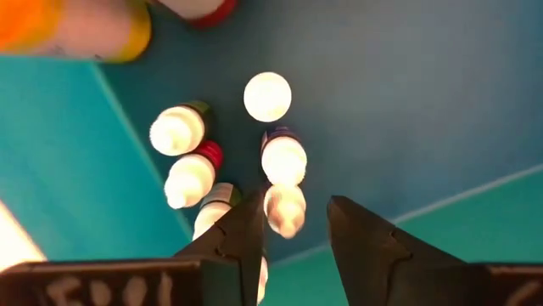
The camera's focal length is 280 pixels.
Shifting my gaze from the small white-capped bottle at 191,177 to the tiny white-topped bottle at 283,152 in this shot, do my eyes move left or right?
Right.

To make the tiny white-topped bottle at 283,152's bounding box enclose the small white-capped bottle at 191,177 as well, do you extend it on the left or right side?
Left.

